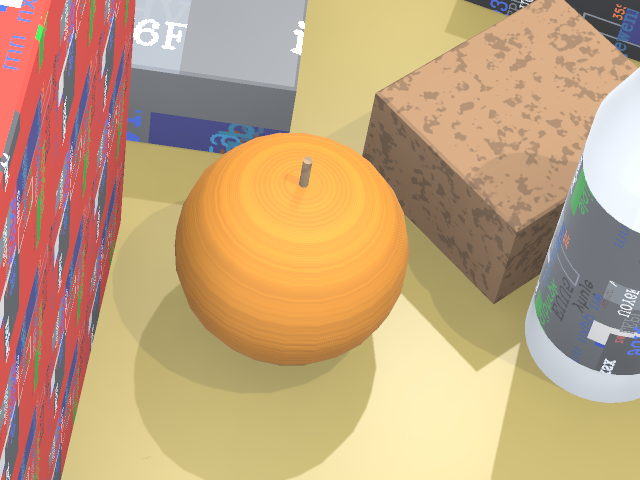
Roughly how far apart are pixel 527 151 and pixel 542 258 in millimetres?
34

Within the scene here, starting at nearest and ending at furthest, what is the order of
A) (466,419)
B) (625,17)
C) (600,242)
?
1. (600,242)
2. (466,419)
3. (625,17)

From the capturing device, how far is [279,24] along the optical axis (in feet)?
2.073

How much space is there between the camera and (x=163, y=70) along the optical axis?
2.024 feet

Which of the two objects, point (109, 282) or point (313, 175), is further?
point (109, 282)

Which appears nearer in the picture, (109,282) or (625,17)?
(109,282)

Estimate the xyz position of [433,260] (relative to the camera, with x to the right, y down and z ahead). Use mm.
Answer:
(34, 6, 632)

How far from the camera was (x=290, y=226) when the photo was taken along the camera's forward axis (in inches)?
22.07

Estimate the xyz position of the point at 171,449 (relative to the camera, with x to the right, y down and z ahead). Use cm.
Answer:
(-4.1, 5.7, 58.4)

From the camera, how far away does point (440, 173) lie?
612 mm

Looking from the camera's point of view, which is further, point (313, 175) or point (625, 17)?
point (625, 17)

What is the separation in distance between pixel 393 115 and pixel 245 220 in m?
0.074

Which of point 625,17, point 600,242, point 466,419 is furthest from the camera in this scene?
point 625,17

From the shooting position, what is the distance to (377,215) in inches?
22.49

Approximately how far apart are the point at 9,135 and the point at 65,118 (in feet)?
0.246

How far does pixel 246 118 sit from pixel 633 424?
0.144 metres

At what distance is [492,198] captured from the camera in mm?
600

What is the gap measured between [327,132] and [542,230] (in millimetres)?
83

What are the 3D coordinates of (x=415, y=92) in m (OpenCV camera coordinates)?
(0.028, -0.043, 0.620)

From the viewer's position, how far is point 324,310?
1.853 ft

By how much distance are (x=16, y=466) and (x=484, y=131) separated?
21.0 centimetres

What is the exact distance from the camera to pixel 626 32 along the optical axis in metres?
0.679

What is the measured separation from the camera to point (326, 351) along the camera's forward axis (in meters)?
0.577
